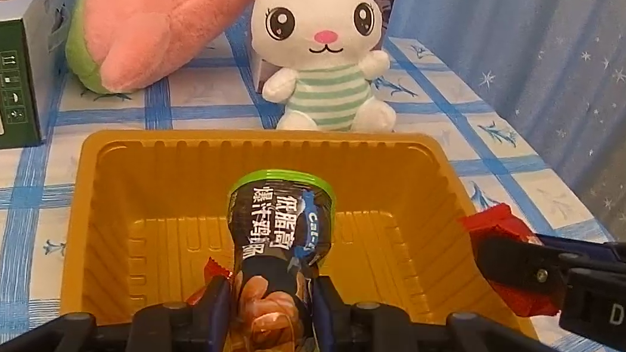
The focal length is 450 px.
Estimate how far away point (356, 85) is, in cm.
40.0
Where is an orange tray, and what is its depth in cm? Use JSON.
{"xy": [151, 195], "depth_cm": 32.0}
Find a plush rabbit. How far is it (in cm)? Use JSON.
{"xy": [316, 28], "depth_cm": 36.8}
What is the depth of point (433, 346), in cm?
9.0
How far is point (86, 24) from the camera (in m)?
0.399
